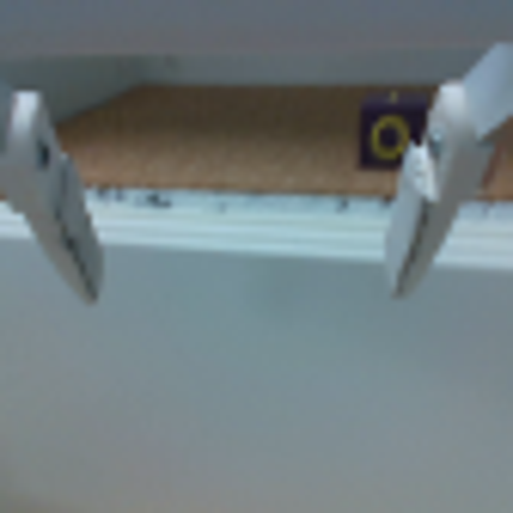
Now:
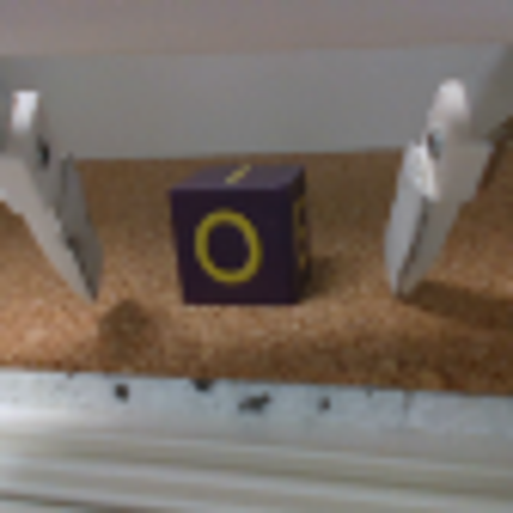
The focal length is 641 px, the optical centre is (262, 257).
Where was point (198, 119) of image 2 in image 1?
[295, 53]
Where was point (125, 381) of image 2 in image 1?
[346, 198]
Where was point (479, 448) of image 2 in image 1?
out of view
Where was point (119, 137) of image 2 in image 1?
[232, 65]
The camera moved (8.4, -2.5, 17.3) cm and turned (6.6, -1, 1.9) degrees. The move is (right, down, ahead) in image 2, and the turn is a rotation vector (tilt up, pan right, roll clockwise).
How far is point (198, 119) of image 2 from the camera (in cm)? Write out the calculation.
Same point in image 1: (295, 53)
Lens distortion: small
With the camera's turn undone = (295, 53) rotated by (-6.6, 1, -1.9) degrees = (300, 130)
Parallax in x = 300 - 198 = 102 px
Pixels from centre = 300 - 262 = 38 px
Depth = (focal length × move right - pixels from centre × move ahead) / parallax = (641 × 8.4 - 38 × 17.3) / 102 = (5384.4 - 657.4) / 102 = 4727 / 102 = 46.3 cm
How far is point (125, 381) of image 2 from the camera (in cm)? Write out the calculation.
Same point in image 1: (346, 198)
Lens distortion: small
With the camera's turn undone = (346, 198) rotated by (-6.6, 1, -1.9) degrees = (356, 269)
Parallax in x = 356 - 125 = 231 px
Pixels from centre = 356 - 262 = 94 px
Depth = (focal length × move right - pixels from centre × move ahead) / parallax = (641 × 8.4 - 94 × 17.3) / 231 = (5384.4 - 1626.2) / 231 = 3758.2 / 231 = 16.3 cm
